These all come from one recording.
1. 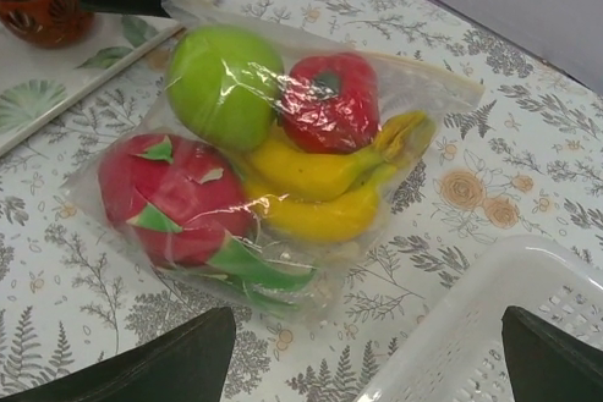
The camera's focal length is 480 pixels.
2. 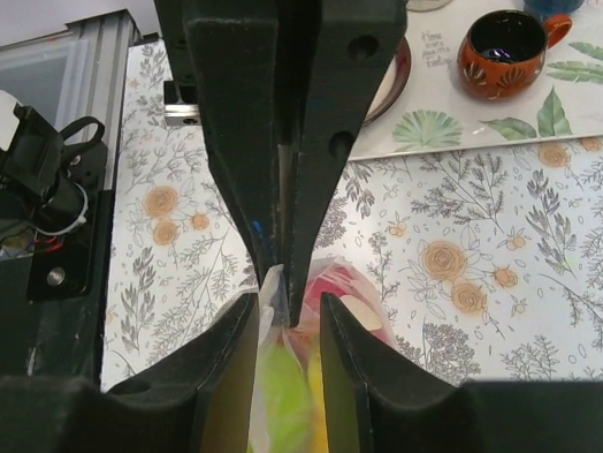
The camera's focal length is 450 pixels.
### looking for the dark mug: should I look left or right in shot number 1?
Left.

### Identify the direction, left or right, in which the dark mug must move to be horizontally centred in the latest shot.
Left.

